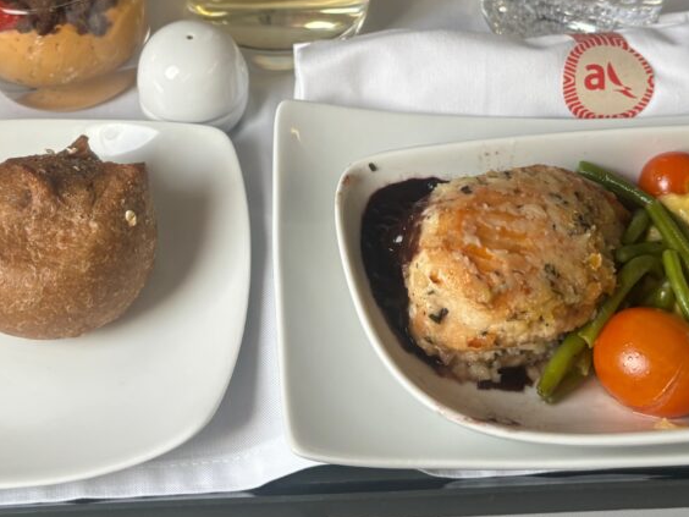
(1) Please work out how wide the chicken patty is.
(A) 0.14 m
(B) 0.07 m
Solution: B
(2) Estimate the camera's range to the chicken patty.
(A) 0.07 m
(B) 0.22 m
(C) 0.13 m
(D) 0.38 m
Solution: D
